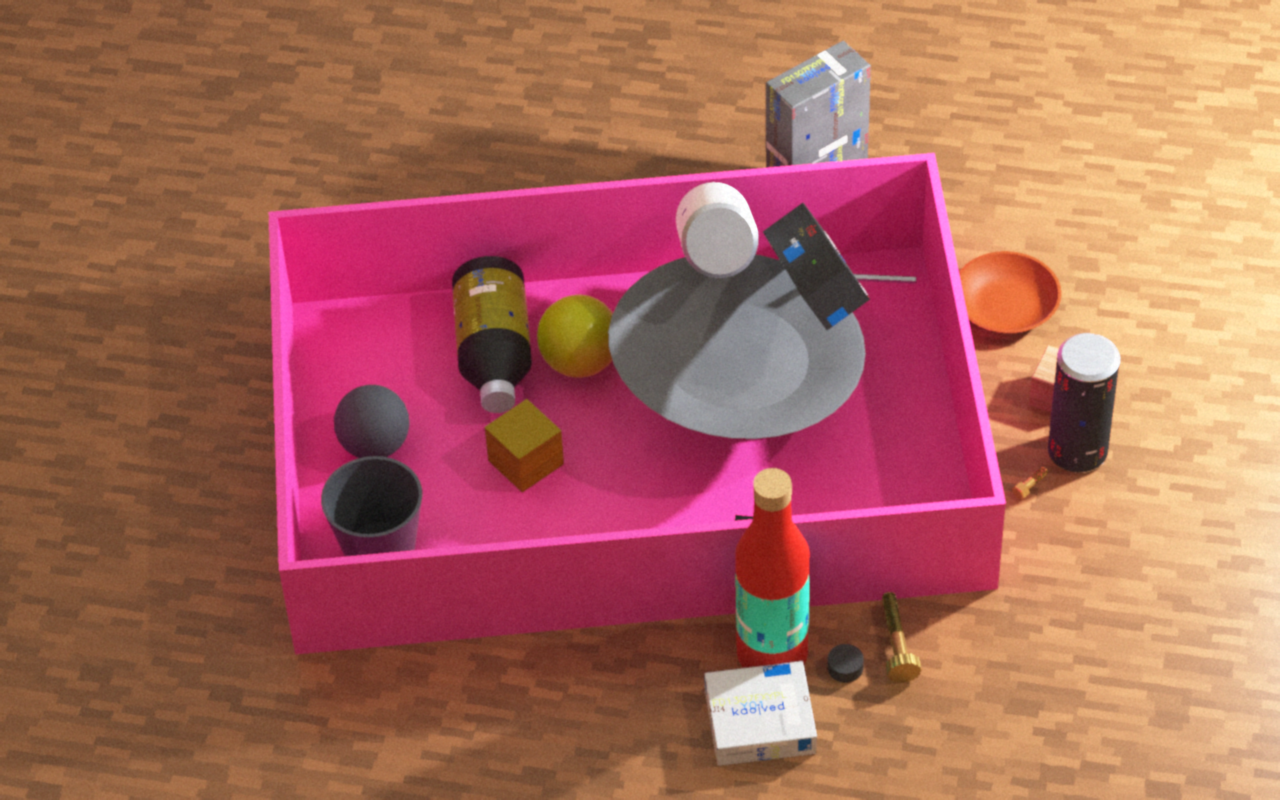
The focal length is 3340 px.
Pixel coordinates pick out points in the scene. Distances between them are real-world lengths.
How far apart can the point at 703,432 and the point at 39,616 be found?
23.23 inches

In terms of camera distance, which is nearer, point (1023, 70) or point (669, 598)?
point (669, 598)

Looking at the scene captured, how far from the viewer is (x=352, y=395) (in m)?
2.920

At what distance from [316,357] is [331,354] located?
0.014m

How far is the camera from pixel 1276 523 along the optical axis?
2882 millimetres

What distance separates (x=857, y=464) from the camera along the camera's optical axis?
9.623 ft

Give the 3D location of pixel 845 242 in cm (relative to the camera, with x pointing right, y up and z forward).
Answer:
(18.9, 14.5, 307.8)

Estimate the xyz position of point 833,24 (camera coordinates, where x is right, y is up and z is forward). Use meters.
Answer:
(0.190, 0.369, 3.285)

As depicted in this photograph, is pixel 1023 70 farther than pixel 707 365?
Yes

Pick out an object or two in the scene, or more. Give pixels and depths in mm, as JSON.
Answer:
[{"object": "bolt", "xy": [901, 659], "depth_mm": 2770}, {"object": "box", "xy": [815, 266], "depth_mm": 2838}]

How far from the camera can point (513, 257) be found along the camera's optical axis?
3052 mm

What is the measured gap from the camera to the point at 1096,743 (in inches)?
108.08

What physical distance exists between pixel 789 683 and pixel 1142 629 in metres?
0.308

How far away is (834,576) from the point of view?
2.811 metres

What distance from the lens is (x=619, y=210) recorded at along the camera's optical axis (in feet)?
9.894

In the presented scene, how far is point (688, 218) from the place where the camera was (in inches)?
112.82

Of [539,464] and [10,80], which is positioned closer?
[539,464]

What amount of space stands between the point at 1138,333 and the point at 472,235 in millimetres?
609
